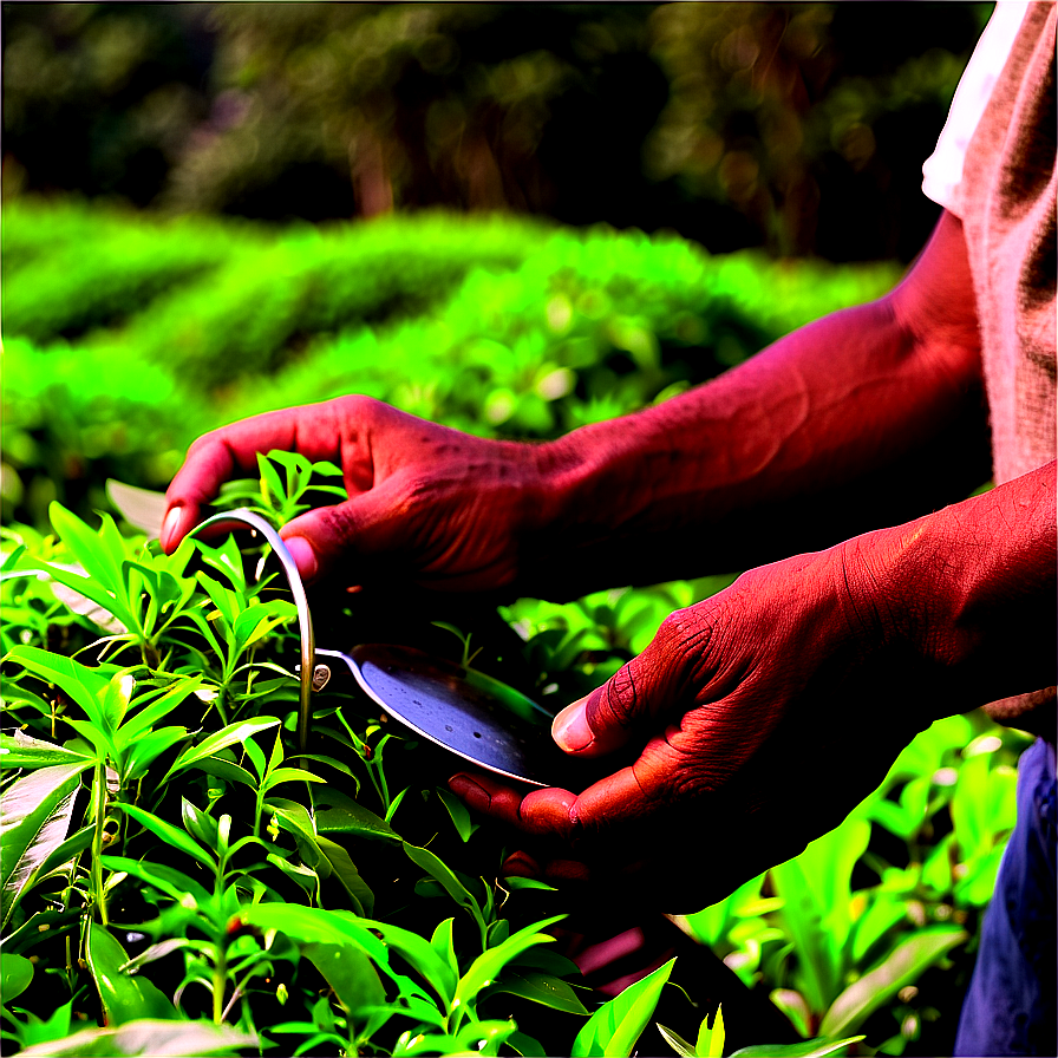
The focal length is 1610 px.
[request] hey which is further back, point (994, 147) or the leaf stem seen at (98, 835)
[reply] point (994, 147)
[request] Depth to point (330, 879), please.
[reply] 0.623 m
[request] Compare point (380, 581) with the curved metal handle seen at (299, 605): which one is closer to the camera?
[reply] the curved metal handle seen at (299, 605)
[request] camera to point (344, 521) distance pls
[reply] 0.760 m
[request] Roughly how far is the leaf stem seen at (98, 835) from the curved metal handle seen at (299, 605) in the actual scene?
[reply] 0.128 m
